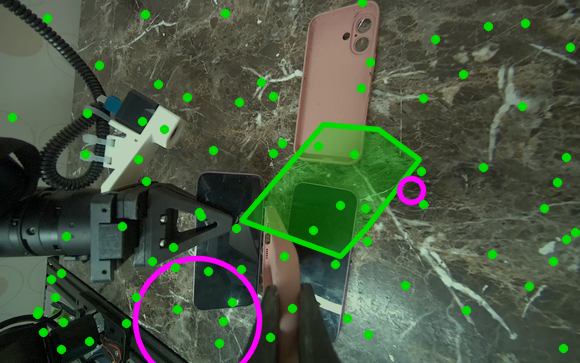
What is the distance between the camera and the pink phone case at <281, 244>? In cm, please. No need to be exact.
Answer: 10
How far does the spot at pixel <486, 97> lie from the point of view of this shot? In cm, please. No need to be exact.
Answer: 17
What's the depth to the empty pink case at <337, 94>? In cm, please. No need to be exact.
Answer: 22
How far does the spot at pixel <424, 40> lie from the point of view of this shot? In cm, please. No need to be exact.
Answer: 19
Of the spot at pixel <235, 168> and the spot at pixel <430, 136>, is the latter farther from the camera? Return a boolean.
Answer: False
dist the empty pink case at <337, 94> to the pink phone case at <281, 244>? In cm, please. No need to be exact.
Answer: 17
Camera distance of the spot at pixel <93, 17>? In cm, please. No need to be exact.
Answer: 48
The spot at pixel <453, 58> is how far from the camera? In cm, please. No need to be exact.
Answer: 18
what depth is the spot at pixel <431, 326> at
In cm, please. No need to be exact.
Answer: 18
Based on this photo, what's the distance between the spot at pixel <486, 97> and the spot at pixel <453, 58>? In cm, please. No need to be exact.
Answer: 4
